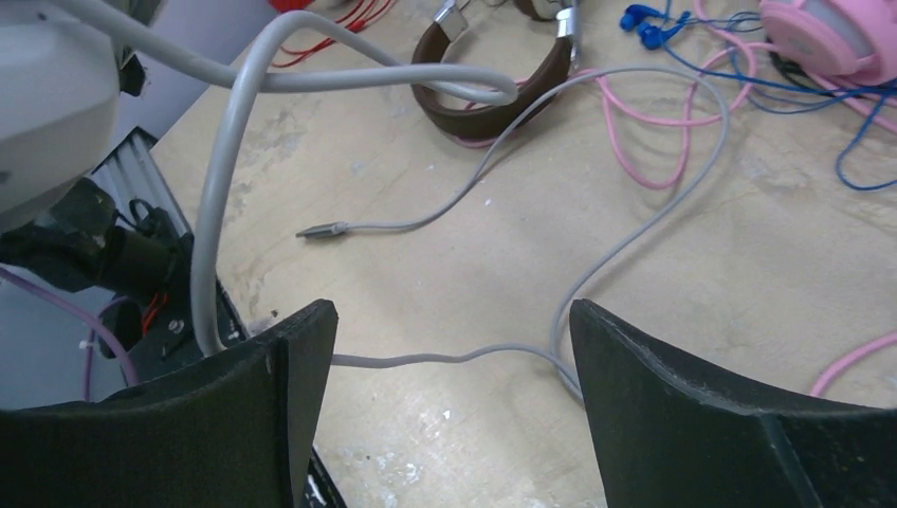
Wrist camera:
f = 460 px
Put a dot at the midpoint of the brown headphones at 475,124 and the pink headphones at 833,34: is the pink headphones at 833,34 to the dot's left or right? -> Right
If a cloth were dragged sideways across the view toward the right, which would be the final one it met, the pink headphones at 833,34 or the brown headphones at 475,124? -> The pink headphones
